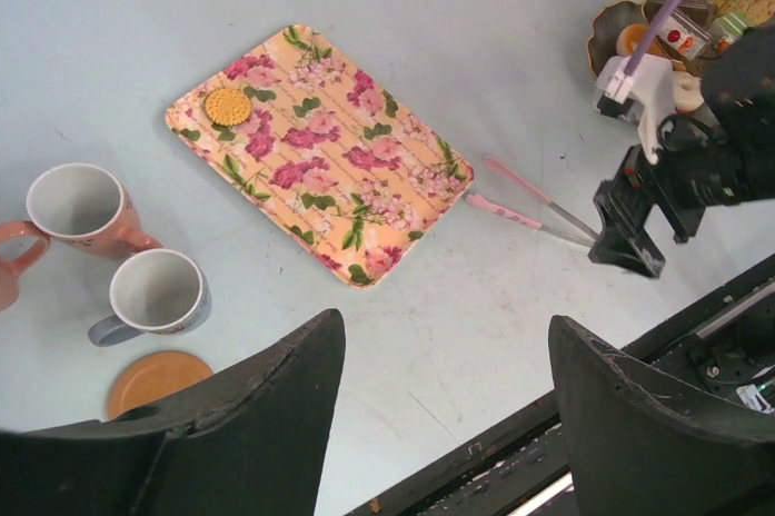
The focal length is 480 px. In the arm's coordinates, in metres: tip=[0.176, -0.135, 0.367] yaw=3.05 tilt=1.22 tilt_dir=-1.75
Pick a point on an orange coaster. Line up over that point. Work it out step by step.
Orange coaster: at (169, 371)
Where the gripper would land: (359, 397)
Gap right in the image ≈ -0.177 m
Gap up in the image ≈ 0.019 m
Image right, in the arm's axes = (cos(yaw), sin(yaw)) = (cos(3.05), sin(3.05)) = (-0.996, 0.091)
Image up, in the arm's axes = (-sin(yaw), cos(yaw)) = (-0.091, -0.996)
Move = gap right × image right + gap up × image up = -0.177 × (-0.996, 0.091) + 0.019 × (-0.091, -0.996) = (0.175, -0.035) m
Target = tip + move = (0.176, -0.135) + (0.175, -0.035) = (0.351, -0.170) m
Distance to move = √(0.175² + (-0.035)²) = 0.178 m
Lined up to begin with (within 0.02 m)? 0.178 ≥ 0.02, so no
